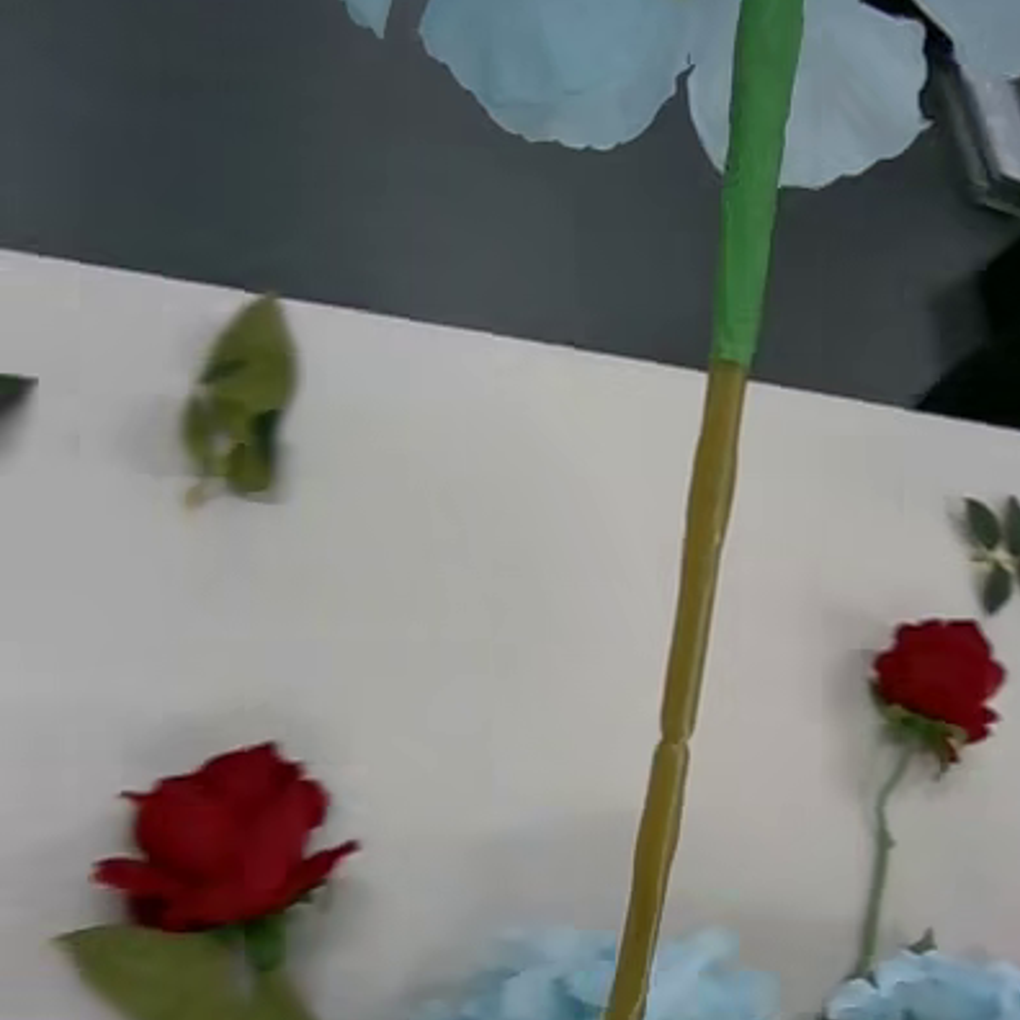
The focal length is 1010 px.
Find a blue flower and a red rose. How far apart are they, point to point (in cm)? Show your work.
Blue flower: pixel (539, 1016), depth ≈ 38.9 cm
Red rose: pixel (227, 838), depth ≈ 37.1 cm
Gap in the image plane ≈ 13.5 cm
Depth gap = 38.9 - 37.1 = 1.8 cm
Distance = sqrt(gap in the image plane^2 + depth gap^2) = sqrt(13.5^2 + 1.8^2) = 13.6 cm
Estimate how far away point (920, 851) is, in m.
0.630
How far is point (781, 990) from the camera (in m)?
0.543
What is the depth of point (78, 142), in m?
1.312
